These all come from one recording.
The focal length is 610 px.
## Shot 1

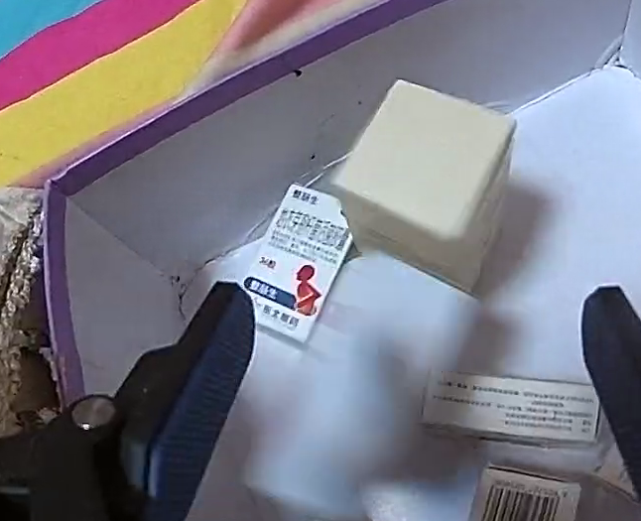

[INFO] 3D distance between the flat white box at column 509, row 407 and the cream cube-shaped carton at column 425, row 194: 10 centimetres
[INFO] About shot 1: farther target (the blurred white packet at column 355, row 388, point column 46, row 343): the blurred white packet at column 355, row 388
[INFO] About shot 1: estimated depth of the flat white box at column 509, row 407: 23 centimetres
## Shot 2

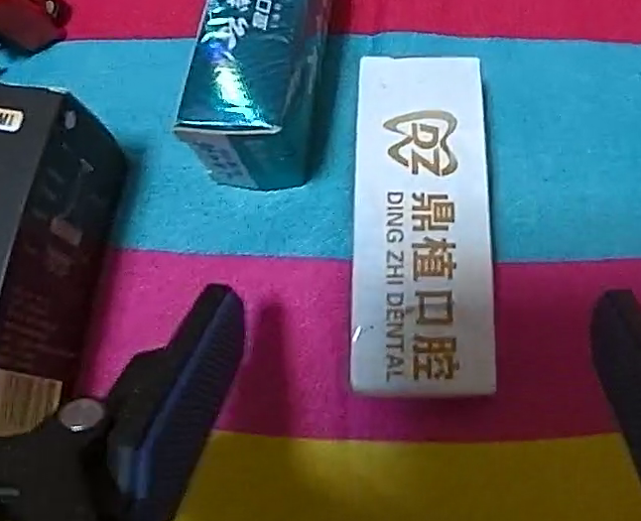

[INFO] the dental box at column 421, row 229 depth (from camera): 13 centimetres
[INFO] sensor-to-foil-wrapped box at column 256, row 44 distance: 13 centimetres
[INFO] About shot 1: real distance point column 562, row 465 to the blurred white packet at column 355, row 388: 10 centimetres
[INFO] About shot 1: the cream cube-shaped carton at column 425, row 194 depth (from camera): 20 centimetres
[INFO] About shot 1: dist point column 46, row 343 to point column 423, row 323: 17 centimetres
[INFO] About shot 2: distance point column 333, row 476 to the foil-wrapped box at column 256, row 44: 10 centimetres
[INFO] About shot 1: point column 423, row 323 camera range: 28 centimetres
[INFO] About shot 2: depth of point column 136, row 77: 17 centimetres
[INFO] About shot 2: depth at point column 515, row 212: 14 centimetres
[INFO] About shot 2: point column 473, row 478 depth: 13 centimetres
